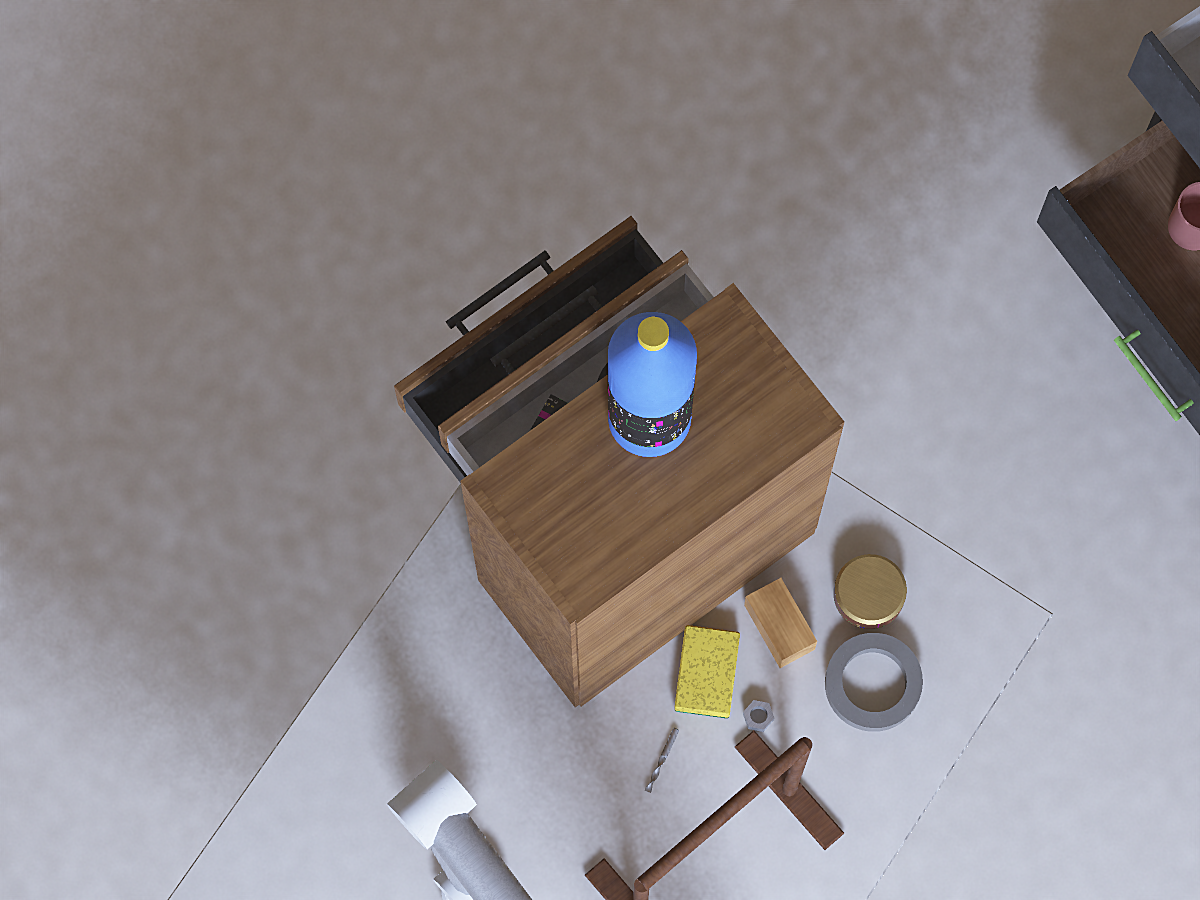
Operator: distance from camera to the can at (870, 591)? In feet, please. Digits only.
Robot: 12.8
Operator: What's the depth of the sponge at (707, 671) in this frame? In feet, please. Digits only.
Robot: 12.8
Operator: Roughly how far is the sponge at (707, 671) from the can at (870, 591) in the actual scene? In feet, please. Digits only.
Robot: 0.7
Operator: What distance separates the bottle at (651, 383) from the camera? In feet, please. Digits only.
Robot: 10.6
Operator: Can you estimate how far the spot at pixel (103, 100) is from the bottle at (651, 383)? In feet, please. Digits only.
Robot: 6.2
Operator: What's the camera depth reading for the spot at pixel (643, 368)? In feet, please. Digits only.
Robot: 10.6
